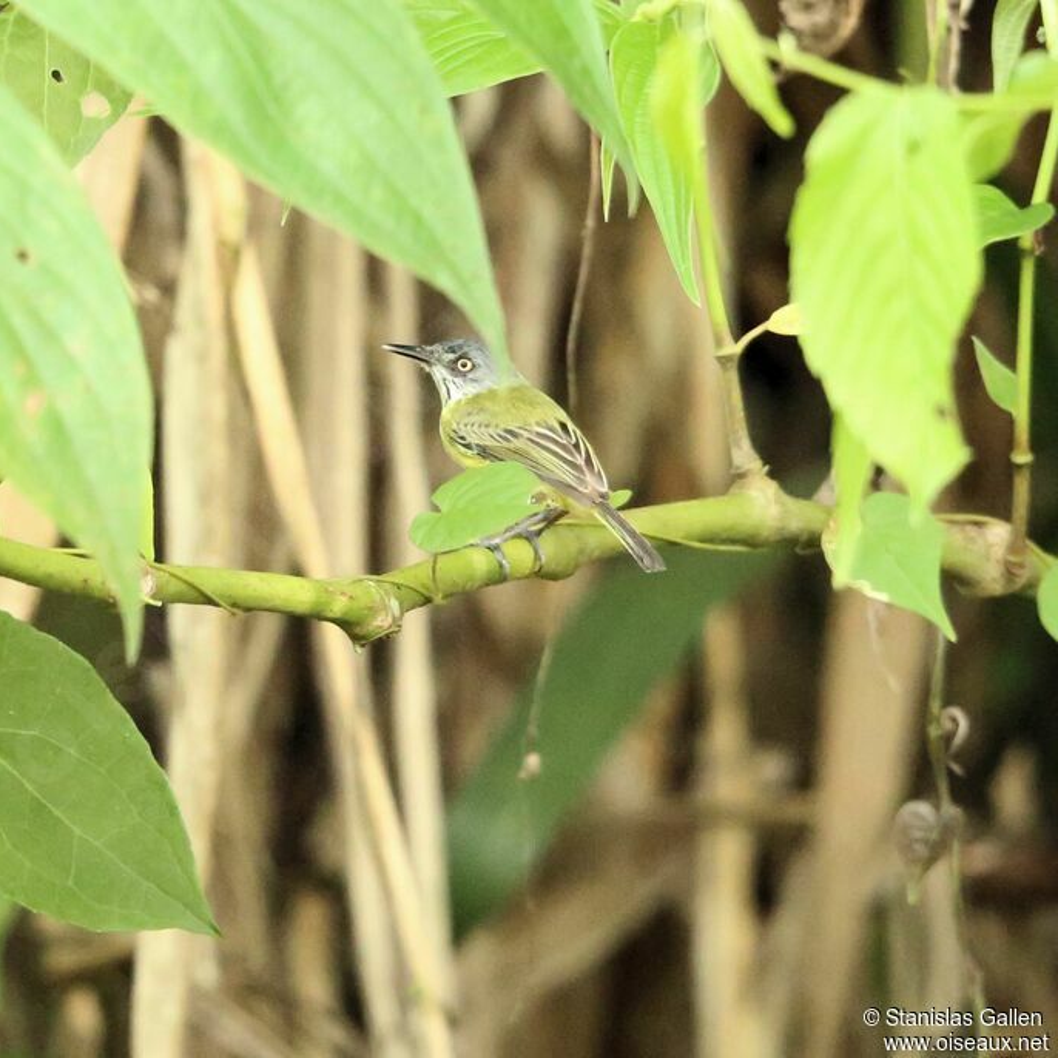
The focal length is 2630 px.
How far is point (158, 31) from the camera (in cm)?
45.6
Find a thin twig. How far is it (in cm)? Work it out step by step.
Location: (582, 272)
Opposite edges: (569, 411), (594, 133)
Size in pixels = sqrt((594 - 569)^2 + (411 - 133)^2) = 279 px
Real size ≈ 7.9 cm
Depth = focal length * real size / size in pixels = 2630 * 7.9 / 279 = 74.5 cm
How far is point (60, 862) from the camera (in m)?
0.576
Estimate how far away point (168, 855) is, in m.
0.572
